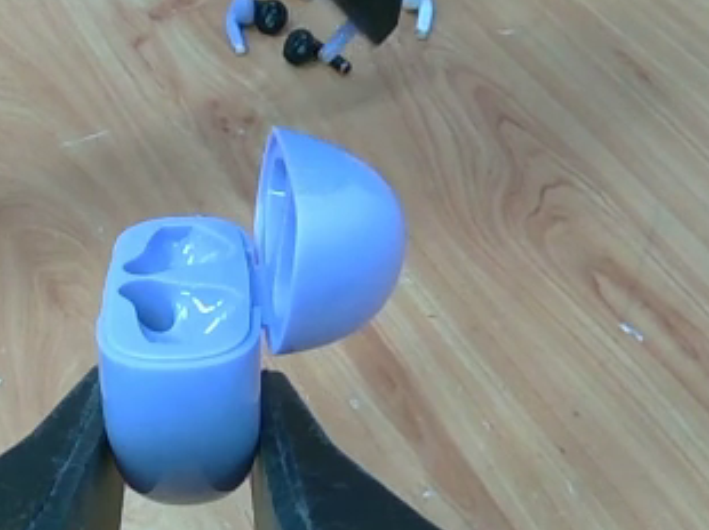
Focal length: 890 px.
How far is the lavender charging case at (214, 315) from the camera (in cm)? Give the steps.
Physical span ≈ 4.6 cm
Edges: (113, 443), (344, 154)
Span in the image = √((344 − 113)² + (443 − 154)²) = 370 px
Depth = focal length × physical span / span in the image = 890 × 4.6 / 370 = 11.1 cm
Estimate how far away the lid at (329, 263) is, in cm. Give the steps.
Physical span ≈ 2.5 cm
Edges: (329, 142), (329, 341)
Span in the image = 341 − 142 = 199 px
Depth = focal length × physical span / span in the image = 890 × 2.5 / 199 = 11.2 cm
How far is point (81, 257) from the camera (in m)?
0.359
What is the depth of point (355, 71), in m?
0.407
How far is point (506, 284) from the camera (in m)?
0.333
